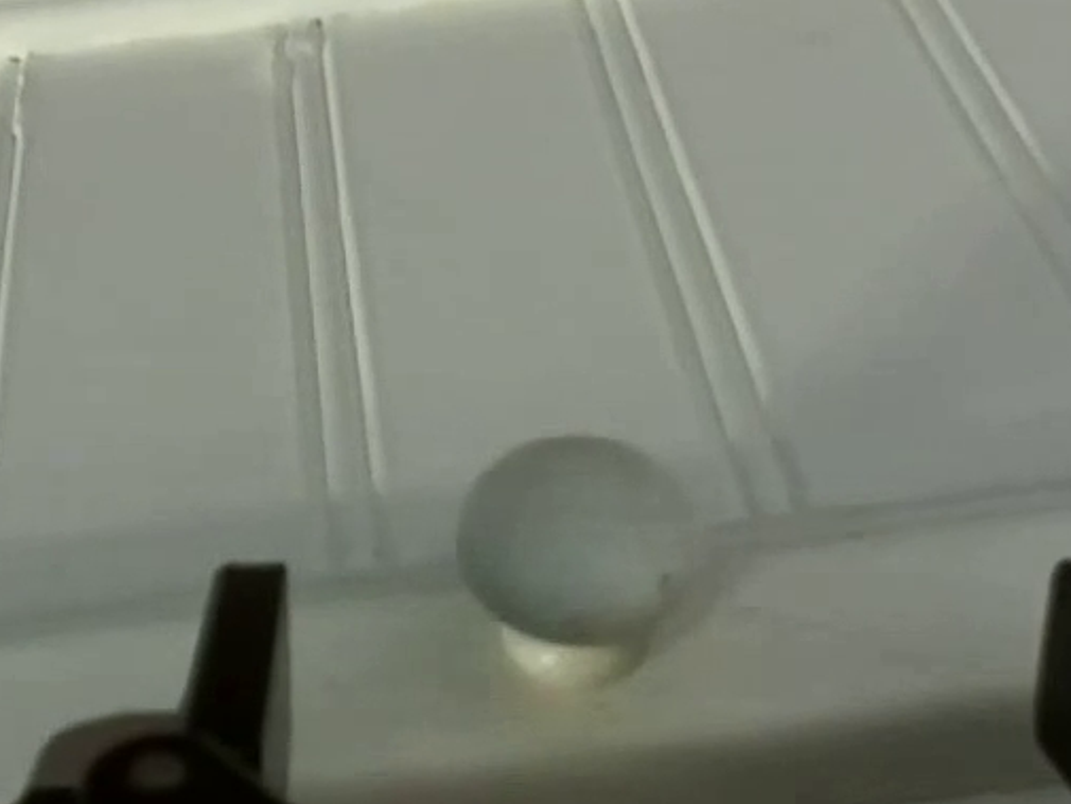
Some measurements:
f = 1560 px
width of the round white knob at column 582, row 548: 1 inch.
